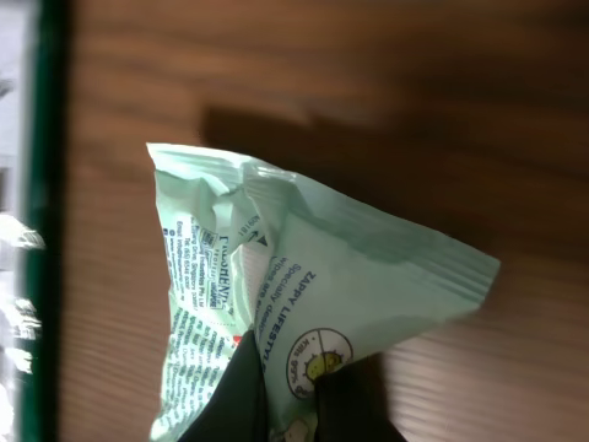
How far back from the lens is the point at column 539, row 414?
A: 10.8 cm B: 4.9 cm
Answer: A: 10.8 cm
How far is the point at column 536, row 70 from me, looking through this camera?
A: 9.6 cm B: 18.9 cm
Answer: A: 9.6 cm
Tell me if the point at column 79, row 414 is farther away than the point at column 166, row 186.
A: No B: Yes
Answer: B: Yes
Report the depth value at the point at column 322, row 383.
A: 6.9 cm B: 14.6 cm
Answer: A: 6.9 cm
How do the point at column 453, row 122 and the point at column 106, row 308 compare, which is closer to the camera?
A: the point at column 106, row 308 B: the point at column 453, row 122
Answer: B: the point at column 453, row 122
